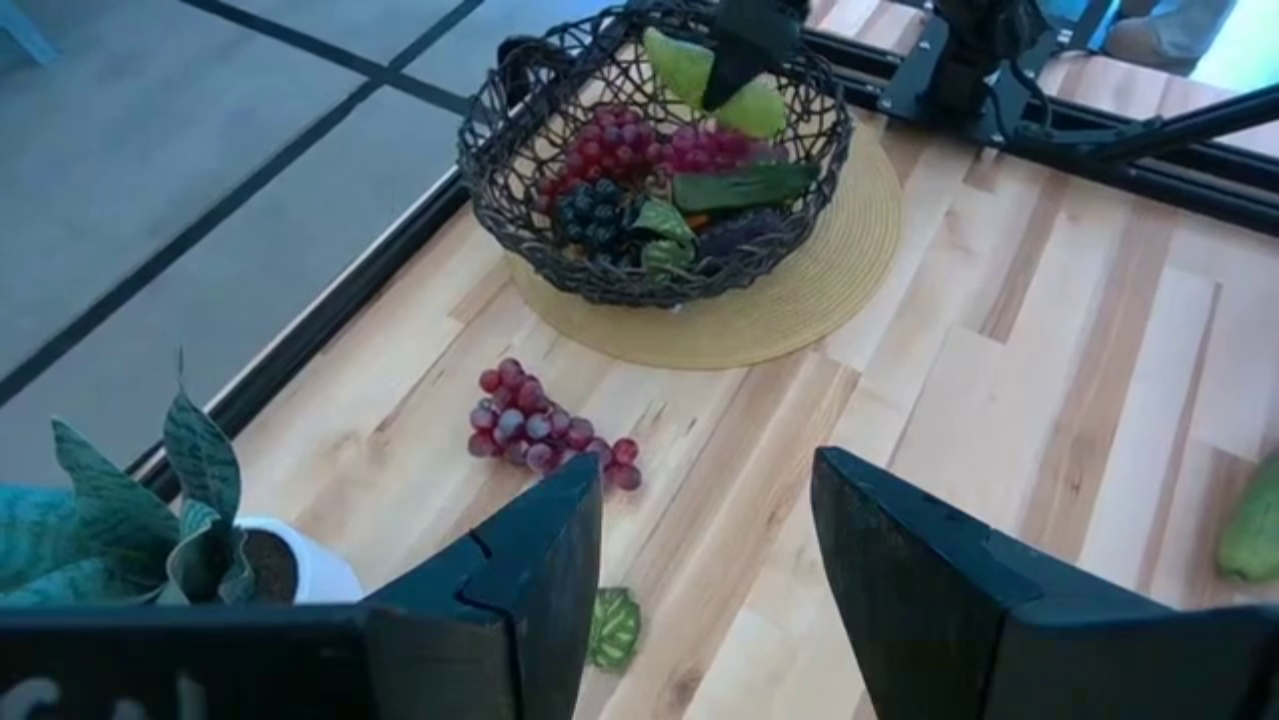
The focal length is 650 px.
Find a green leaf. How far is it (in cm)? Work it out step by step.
Location: (614, 619)
Opposite edges: (609, 671), (621, 588)
Span in pixels = √((621 − 609)² + (671 − 588)²) = 84 px
Physical span ≈ 5.0 cm
Distance = focal length × physical span ÷ span in pixels = 650 × 5.0 ÷ 84 = 38.7 cm
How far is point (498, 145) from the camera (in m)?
0.596
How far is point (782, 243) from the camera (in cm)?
47.9
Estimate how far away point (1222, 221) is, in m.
0.560
